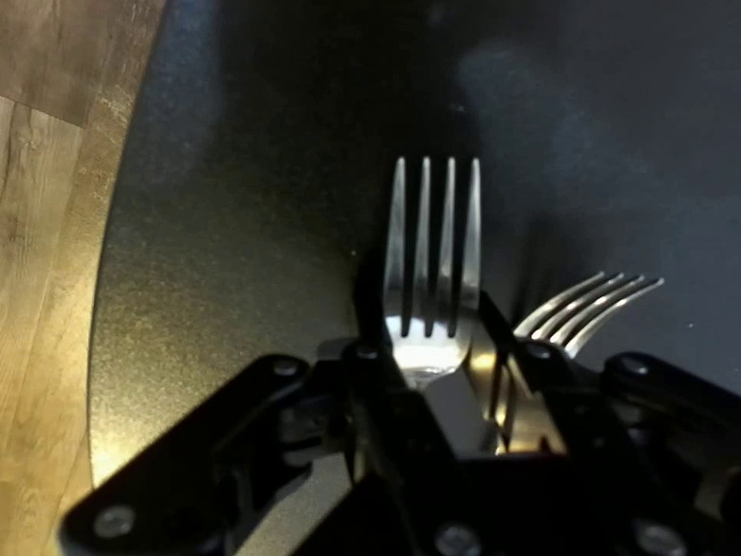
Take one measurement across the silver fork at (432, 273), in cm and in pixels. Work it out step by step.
Actual size: about 2.5 cm
Edge pixels: (385, 272), (480, 274)
Size in pixels = sqrt((480 - 385)^2 + (274 - 272)^2) = 95 px
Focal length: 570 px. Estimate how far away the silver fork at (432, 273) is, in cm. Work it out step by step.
Distance = focal length * actual size / size in pixels = 570 * 2.5 / 95 = 15.0 cm
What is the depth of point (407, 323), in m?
0.155
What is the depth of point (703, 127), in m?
0.145
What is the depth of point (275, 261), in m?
0.162
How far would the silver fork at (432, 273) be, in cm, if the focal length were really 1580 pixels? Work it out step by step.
Distance = focal length * actual size / size in pixels = 1580 * 2.5 / 95 = 41.6 cm
